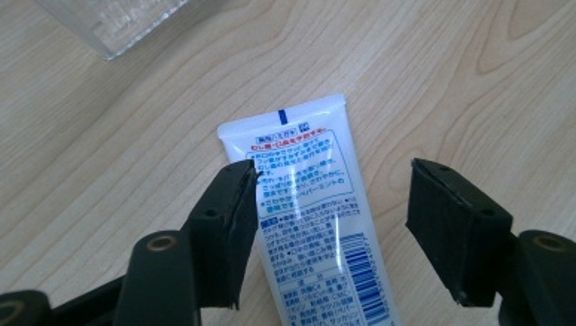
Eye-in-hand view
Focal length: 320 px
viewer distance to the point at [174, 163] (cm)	15.6
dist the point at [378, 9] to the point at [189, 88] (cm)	10.8
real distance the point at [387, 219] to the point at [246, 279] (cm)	7.0
